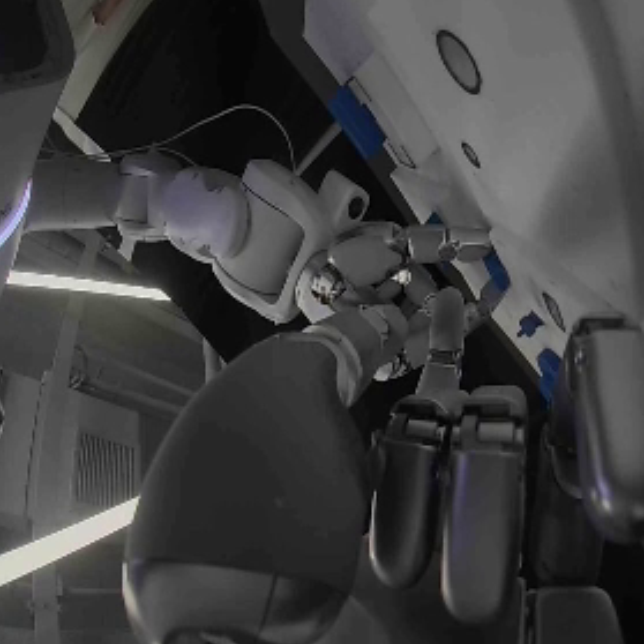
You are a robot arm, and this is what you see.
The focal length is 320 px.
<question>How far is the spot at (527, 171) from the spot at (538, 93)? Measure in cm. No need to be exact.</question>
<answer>around 4 cm</answer>
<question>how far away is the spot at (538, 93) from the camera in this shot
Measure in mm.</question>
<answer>around 63 mm</answer>
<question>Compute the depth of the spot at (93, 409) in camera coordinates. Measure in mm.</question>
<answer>around 2153 mm</answer>
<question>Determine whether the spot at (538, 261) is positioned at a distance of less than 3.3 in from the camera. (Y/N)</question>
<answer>N</answer>
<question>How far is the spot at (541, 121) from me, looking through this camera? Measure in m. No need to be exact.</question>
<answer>around 0.07 m</answer>
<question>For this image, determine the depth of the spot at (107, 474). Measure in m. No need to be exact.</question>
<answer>around 2.05 m</answer>
